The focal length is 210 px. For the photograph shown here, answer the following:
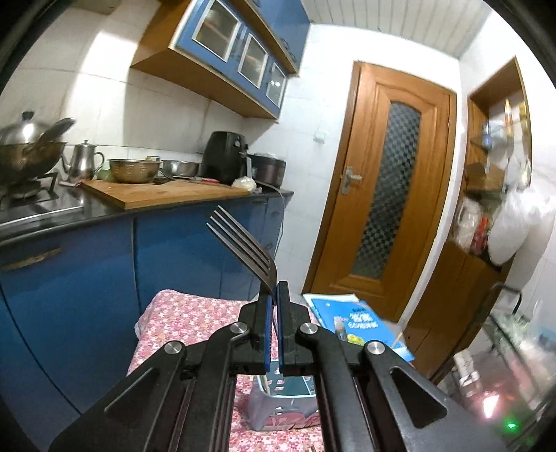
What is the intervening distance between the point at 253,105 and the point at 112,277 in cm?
124.8

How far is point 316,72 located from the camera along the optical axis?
1312 millimetres

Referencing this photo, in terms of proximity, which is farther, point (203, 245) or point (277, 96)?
point (277, 96)

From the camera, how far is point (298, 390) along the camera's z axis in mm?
241

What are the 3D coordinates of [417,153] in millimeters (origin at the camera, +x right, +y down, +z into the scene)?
(972, -544, 1181)

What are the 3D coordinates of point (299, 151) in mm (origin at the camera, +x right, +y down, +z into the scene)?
(166, -594, 1503)

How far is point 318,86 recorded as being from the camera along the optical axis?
4.402 feet

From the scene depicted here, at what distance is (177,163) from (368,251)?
131.9cm

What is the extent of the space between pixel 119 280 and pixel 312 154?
1.42 m

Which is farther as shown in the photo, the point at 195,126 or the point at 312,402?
the point at 195,126

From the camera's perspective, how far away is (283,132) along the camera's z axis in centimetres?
150.9

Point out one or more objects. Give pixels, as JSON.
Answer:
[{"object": "metal fork", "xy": [243, 243]}]

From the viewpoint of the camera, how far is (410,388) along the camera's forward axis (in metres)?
0.05

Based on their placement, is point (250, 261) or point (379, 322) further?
point (379, 322)

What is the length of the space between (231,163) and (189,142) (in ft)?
1.13

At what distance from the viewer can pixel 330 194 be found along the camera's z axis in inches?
57.26

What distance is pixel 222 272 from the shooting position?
3.149 feet

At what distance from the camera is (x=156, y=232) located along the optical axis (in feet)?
1.71
